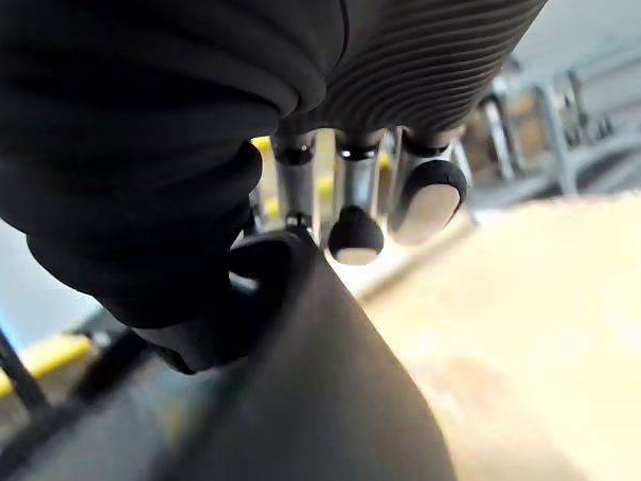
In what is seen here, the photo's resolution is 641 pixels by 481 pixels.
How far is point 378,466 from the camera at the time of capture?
0.070 m

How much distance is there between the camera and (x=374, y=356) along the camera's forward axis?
0.092 meters

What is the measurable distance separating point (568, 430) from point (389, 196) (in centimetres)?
8.9

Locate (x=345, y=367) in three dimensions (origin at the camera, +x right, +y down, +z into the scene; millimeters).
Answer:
(6, 32, 79)

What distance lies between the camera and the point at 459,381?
0.120 meters

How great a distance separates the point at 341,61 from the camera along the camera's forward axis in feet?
0.205

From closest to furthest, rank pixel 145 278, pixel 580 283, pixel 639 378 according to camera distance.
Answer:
pixel 145 278 → pixel 639 378 → pixel 580 283

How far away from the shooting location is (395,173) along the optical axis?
0.112 m

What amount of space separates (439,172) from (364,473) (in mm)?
84

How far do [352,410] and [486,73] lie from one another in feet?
0.275

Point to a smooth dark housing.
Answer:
[316, 409]

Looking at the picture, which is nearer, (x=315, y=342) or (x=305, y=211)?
(x=315, y=342)

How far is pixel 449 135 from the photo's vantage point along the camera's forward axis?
3.83 inches

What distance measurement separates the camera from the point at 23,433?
0.101 meters

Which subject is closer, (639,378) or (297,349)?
(297,349)

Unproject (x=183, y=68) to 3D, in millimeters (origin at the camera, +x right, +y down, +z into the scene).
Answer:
(-19, -24, 44)

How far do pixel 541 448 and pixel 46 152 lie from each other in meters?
0.133

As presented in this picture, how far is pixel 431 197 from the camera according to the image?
10.5 centimetres
